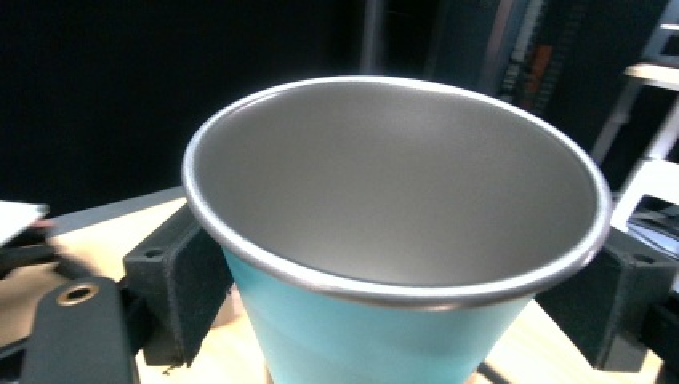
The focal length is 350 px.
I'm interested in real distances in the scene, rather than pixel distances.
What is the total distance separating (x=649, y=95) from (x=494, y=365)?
69.33 inches

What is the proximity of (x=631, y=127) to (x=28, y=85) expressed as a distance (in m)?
2.079

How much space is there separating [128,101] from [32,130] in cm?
14.8

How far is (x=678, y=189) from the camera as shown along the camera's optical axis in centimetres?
143.4

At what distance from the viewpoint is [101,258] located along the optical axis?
39.3 centimetres

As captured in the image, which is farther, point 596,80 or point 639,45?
point 596,80

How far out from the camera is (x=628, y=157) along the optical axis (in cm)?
160.4

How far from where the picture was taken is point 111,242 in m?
0.418

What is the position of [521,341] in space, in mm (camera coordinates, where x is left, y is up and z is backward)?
(-183, -149, -345)

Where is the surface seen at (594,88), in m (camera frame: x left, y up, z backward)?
(-1.034, 0.420, -1.387)

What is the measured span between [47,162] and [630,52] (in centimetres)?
180.2

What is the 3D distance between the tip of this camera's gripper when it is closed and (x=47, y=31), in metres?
0.647

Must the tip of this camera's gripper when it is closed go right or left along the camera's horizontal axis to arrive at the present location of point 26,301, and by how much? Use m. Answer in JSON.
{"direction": "left", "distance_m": 0.306}

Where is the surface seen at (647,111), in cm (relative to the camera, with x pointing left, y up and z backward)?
(-134.6, 35.6, -149.9)

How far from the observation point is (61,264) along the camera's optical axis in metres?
0.365

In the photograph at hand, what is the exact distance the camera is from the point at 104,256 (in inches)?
15.62

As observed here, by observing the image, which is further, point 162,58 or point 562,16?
point 562,16

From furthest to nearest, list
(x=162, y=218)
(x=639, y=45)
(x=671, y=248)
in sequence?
(x=671, y=248), (x=639, y=45), (x=162, y=218)

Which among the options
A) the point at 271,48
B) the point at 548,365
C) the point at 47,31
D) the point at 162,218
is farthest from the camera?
the point at 271,48

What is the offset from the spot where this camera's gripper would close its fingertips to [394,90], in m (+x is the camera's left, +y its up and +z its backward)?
(-0.010, 0.042, -0.002)

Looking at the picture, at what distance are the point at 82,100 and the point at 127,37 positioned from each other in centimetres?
13.0

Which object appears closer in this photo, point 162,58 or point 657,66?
point 162,58

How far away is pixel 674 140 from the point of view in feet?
4.637

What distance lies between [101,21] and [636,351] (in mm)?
722

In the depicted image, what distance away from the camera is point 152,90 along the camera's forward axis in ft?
2.132

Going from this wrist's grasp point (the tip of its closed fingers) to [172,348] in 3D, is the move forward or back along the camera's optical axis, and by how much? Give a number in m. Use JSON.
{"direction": "back", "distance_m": 0.042}

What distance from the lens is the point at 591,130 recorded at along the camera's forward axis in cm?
144.3
